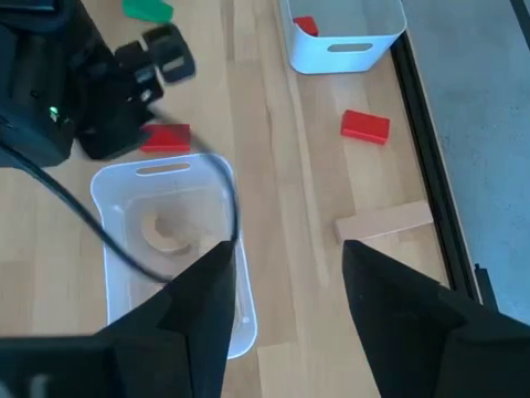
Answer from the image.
> If you ran np.fliplr on the photo, which side would the plain light-wood block at (389, 220) appear on, right or left?
left
> Someone sees this photo directly on a screen. Which half, left or right, should they look at to find the red block at (364, 126)?
right
